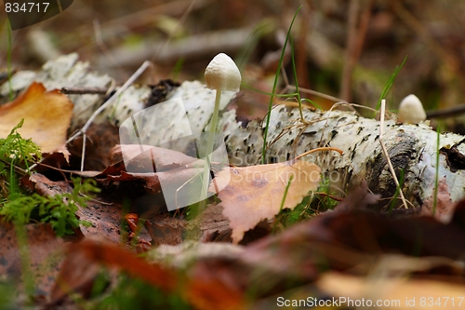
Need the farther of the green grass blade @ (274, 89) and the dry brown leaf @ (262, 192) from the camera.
The green grass blade

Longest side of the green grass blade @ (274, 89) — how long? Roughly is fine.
7 cm

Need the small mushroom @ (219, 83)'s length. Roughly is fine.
6 cm

